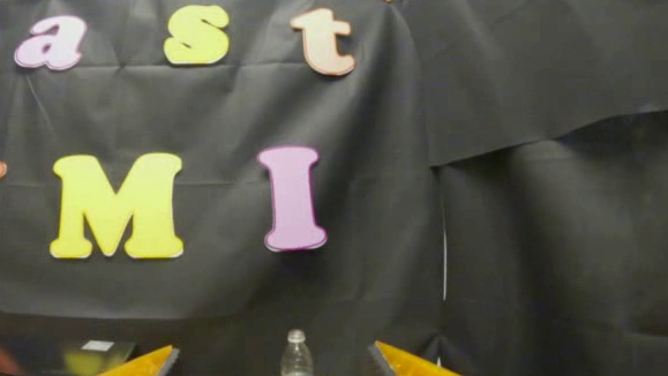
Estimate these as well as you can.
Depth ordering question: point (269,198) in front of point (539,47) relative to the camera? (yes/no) no
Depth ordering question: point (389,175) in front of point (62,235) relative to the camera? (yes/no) no
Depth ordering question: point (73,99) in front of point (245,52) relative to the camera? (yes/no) yes
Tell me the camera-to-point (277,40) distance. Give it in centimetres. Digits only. 106.4
